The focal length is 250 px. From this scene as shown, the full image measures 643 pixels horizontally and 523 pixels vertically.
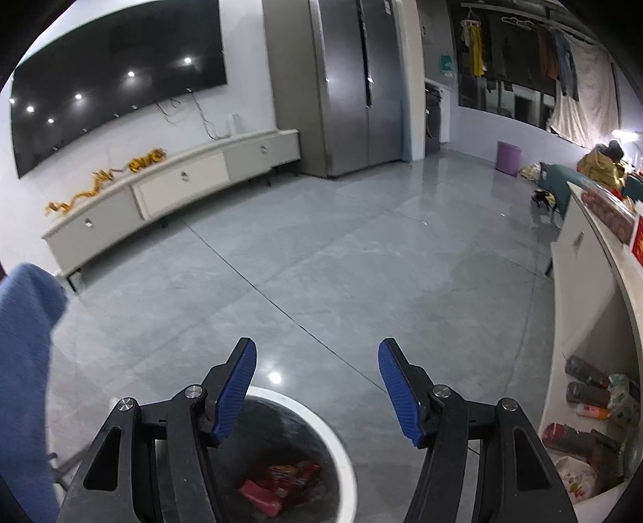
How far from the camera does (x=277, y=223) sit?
1.177 metres

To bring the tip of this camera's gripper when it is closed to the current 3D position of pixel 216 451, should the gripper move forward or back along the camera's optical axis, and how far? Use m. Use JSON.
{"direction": "forward", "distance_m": 0.154}

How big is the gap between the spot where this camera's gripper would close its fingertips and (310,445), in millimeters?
187

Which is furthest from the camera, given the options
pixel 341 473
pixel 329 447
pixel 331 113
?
pixel 331 113

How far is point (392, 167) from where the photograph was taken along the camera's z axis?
1906mm

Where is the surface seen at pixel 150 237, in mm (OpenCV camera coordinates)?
(-1030, -261, 1258)

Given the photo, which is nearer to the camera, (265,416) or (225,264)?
(265,416)

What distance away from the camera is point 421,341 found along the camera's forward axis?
1.956 feet

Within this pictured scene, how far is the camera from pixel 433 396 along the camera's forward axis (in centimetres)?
7.3

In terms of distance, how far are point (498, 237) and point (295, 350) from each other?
1.093 metres

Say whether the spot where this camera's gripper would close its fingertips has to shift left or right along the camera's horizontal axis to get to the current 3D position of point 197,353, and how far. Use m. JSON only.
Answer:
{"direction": "left", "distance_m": 0.340}

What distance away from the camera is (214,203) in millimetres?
1536

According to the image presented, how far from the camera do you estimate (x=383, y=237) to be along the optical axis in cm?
100.5

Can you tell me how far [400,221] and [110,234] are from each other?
1.573 meters

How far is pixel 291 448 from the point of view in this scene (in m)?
0.340

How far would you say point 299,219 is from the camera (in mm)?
1192

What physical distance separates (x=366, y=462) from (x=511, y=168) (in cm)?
305.5

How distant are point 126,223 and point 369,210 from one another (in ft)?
4.466

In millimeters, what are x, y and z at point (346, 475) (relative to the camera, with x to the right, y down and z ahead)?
(28, 188, 182)

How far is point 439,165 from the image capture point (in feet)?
6.600

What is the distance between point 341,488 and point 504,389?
0.521m

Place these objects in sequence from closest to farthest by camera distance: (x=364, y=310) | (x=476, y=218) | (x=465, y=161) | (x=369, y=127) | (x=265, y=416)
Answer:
(x=265, y=416), (x=364, y=310), (x=476, y=218), (x=369, y=127), (x=465, y=161)

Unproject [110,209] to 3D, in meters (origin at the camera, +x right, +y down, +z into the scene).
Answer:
(-1.140, -0.389, 0.957)

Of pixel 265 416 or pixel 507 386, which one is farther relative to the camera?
pixel 507 386

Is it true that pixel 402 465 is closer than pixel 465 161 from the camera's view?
Yes

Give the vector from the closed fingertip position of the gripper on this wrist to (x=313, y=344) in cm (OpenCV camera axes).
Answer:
(-1.1, 13.0, 49.5)

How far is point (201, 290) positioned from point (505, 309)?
105.5 centimetres
